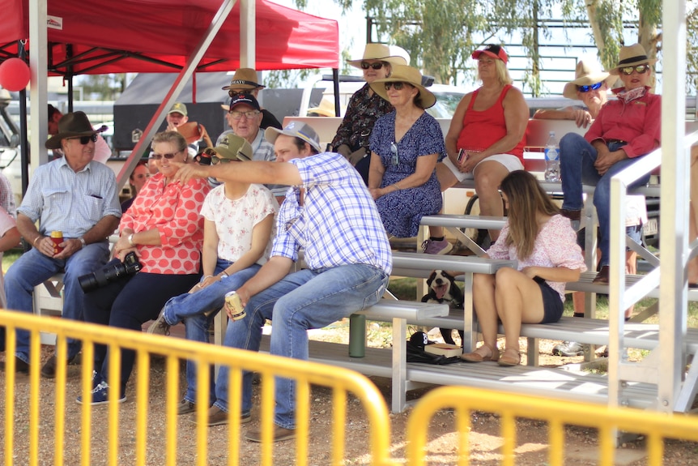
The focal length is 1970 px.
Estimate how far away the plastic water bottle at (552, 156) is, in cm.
1540.6
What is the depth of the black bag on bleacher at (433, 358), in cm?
1088.3
